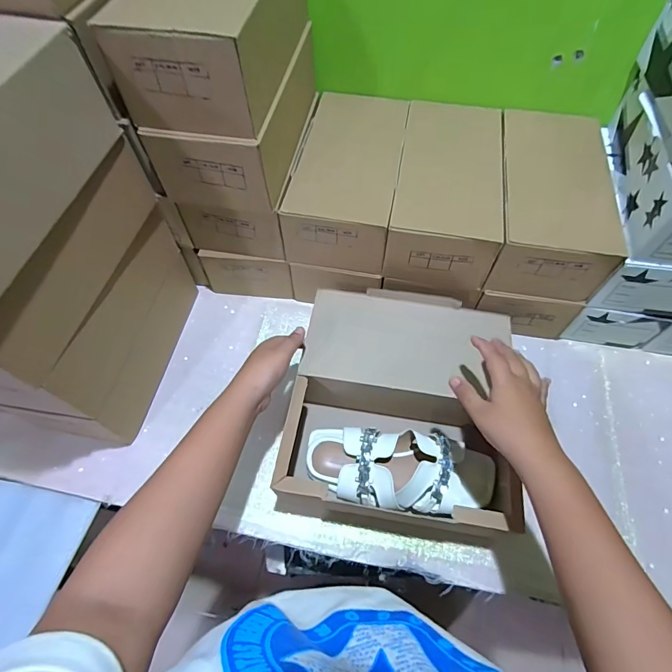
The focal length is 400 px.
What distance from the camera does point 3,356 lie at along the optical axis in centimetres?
34.5

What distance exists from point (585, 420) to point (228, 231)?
572 millimetres

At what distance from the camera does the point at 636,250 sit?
0.48 meters

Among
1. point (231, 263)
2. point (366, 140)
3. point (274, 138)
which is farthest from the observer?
point (231, 263)

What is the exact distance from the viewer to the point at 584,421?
576 mm

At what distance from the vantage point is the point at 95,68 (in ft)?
1.31

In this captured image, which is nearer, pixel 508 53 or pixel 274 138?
pixel 274 138

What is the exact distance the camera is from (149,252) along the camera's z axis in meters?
0.53

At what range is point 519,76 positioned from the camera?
0.56 metres

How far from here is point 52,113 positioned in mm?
342

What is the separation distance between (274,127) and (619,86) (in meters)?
0.48

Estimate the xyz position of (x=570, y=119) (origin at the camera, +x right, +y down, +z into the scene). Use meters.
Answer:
(0.334, -0.309, 0.576)

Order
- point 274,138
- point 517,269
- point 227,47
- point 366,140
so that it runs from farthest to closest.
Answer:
point 366,140 → point 517,269 → point 274,138 → point 227,47

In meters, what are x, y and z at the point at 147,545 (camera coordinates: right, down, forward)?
(-0.148, 0.163, 0.316)

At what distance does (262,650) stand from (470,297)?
0.49m

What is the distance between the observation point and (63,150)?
0.36 meters

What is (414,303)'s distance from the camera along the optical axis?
557mm

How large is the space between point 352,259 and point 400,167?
14.0cm

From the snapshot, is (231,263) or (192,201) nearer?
(192,201)

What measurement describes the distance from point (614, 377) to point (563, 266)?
0.723 feet

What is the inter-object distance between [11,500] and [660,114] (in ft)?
3.03

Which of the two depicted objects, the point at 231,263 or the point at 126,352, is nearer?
the point at 126,352

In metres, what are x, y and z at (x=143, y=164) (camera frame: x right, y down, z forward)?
(-0.229, -0.204, 0.480)
